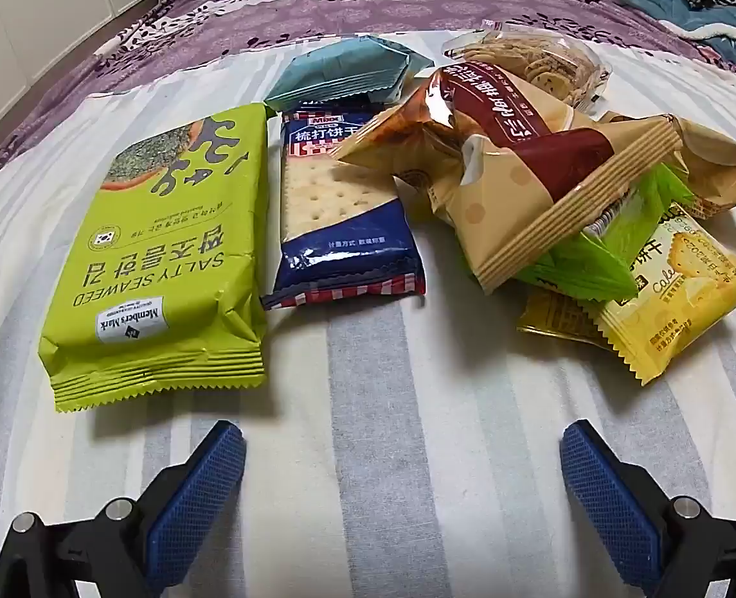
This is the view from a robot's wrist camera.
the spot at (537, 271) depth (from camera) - 11 centimetres.
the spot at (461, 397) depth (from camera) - 11 centimetres.
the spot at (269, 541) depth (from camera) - 9 centimetres.
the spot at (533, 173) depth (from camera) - 9 centimetres.
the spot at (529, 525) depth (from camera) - 9 centimetres.
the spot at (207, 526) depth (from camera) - 8 centimetres.
